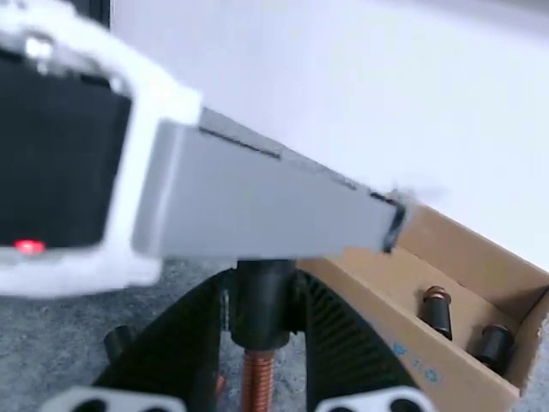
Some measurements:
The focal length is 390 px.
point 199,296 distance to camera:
104 mm
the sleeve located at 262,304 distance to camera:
108 mm
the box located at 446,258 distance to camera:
353 mm
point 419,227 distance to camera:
360 mm
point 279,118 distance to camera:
531 mm
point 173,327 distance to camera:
92 mm
